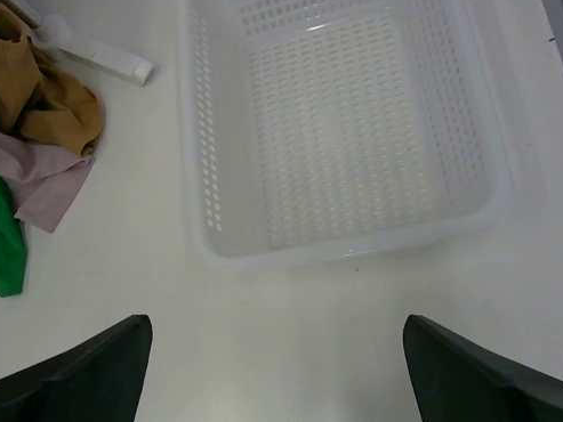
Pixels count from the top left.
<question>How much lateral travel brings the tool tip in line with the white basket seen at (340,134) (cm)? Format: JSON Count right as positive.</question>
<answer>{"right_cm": 6.9}</answer>
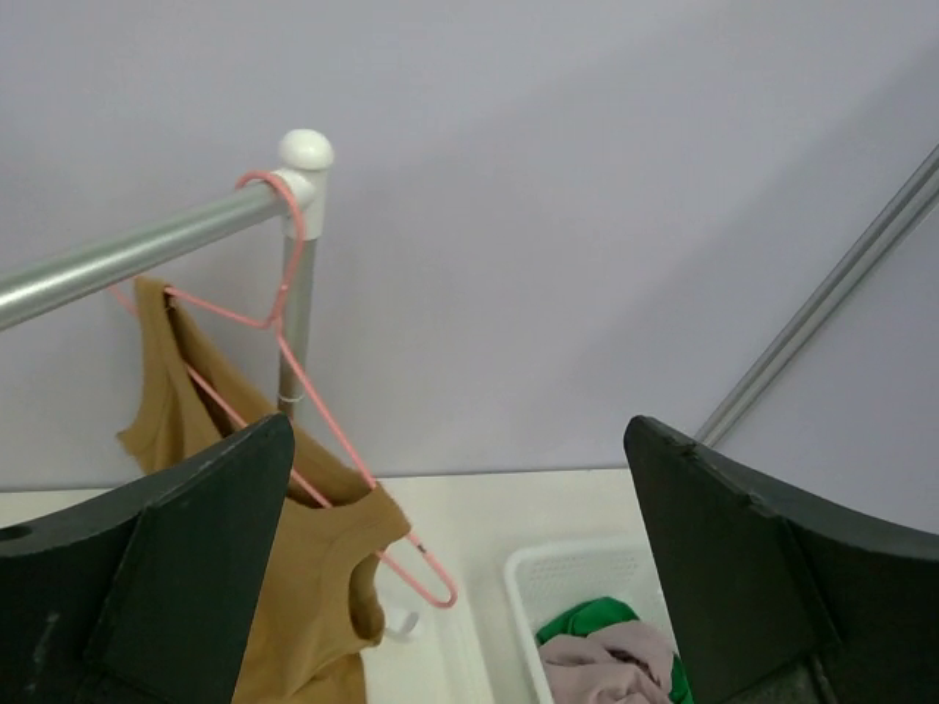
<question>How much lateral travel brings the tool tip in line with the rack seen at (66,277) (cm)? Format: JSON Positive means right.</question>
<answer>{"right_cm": -16.2}</answer>
